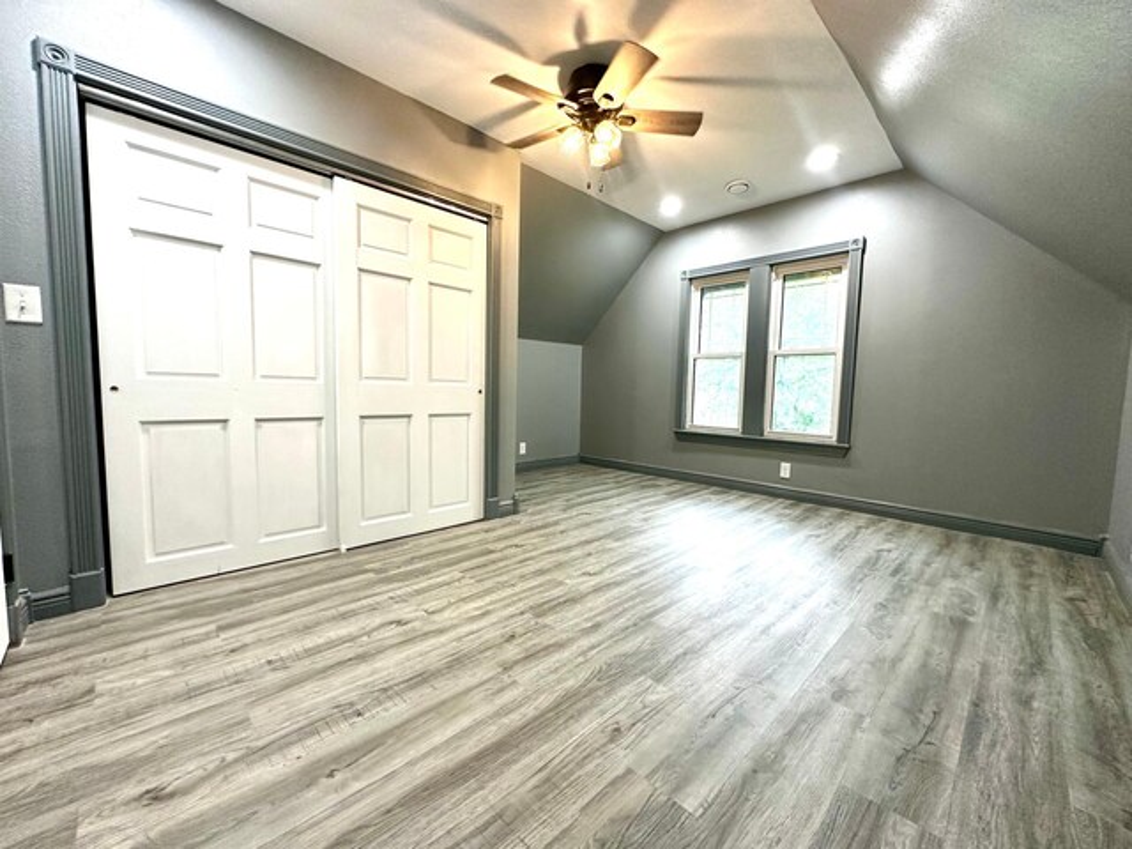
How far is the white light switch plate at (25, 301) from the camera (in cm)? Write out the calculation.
Endpoints: (22, 284), (22, 324)
Real span ≈ 14.5 cm
Apparent span = 324 − 284 = 40 px
Focal length ≈ 450 px
Distance = focal length × real span ÷ apparent span = 450 × 14.5 ÷ 40 = 163.1 cm
